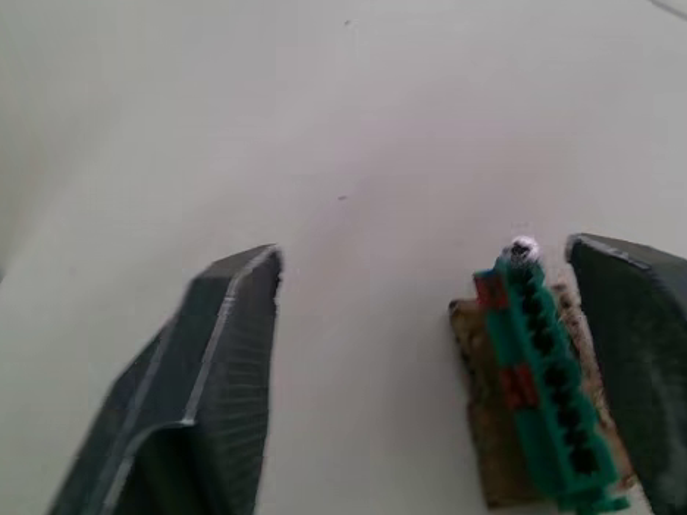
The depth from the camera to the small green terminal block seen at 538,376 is ten centimetres.
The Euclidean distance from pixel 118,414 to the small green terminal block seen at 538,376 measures seven centimetres.
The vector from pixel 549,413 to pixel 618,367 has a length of two centimetres.
